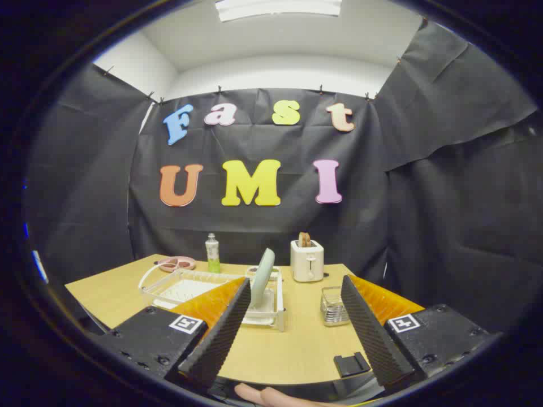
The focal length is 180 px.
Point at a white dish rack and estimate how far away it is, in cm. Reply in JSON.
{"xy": [197, 285], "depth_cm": 52.6}
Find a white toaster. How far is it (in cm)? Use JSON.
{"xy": [306, 260], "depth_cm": 68.6}
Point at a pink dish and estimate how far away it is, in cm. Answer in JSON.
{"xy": [177, 263], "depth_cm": 73.6}
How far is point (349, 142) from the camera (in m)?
1.111
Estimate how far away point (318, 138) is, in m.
1.119
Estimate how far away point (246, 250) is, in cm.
101.1
